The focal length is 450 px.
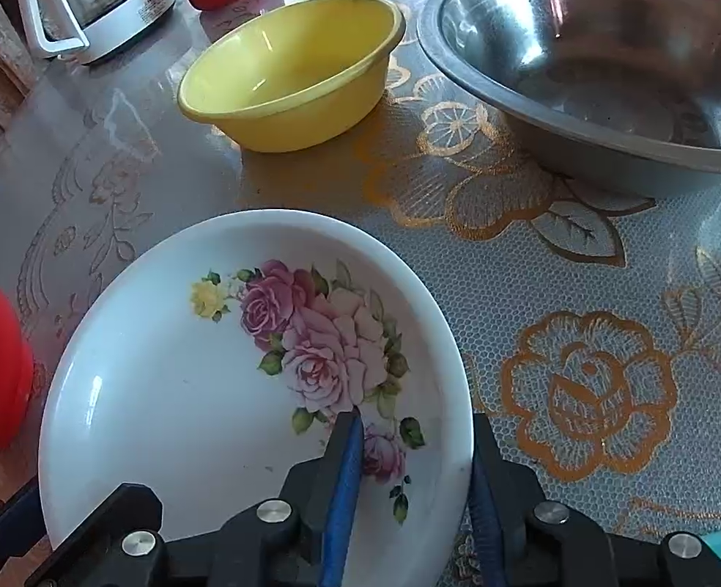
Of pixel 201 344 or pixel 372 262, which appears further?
pixel 201 344

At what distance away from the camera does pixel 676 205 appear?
0.145 m

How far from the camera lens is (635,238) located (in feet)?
0.469

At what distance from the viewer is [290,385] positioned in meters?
0.146

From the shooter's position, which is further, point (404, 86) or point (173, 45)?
point (173, 45)

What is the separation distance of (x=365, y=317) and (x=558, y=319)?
63 mm

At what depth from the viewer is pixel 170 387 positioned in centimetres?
15.6

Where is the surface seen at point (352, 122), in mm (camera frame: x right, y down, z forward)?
(-5, -81, 205)

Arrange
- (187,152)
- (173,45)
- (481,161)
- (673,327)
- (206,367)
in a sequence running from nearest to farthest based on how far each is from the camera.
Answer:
(673,327)
(206,367)
(481,161)
(187,152)
(173,45)

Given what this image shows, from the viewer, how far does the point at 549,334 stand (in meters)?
0.135

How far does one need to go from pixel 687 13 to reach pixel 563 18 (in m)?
0.065

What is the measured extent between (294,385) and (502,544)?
9.1 cm

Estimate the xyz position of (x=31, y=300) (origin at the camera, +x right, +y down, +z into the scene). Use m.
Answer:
(-0.201, 0.003, 0.220)

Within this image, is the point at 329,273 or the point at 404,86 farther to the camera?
the point at 404,86

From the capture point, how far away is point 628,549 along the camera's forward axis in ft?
0.208

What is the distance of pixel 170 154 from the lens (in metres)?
0.244

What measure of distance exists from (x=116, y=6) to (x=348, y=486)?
509 millimetres

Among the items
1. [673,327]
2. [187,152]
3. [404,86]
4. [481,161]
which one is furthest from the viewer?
[187,152]

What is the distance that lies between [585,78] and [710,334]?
0.465ft

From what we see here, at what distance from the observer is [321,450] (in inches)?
5.28

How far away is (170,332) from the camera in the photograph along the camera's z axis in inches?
6.38

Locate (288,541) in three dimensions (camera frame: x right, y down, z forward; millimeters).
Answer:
(-14, 45, 73)

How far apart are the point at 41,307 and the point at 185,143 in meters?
0.129
